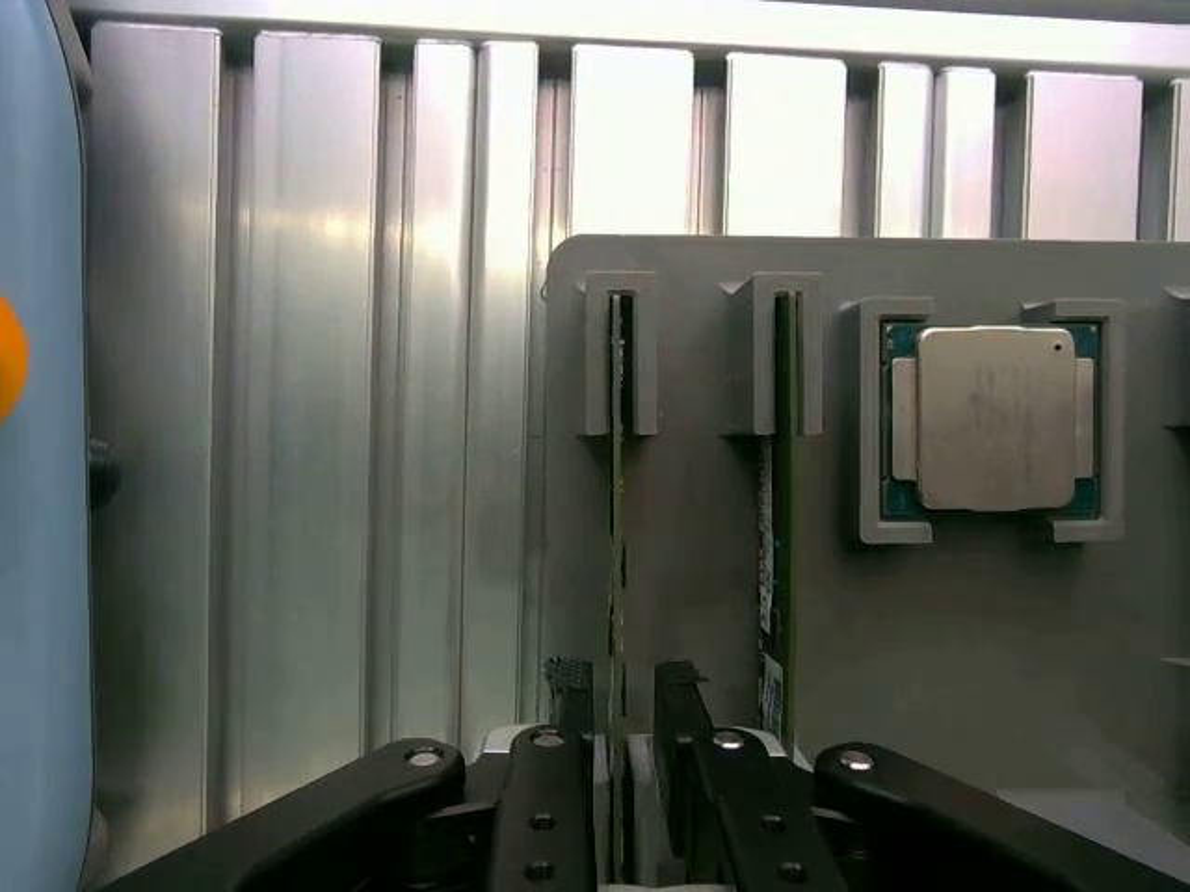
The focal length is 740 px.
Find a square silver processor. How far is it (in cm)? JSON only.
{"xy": [997, 389], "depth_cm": 16.9}
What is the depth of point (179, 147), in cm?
18.1
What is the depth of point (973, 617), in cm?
18.4
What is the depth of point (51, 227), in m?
0.146
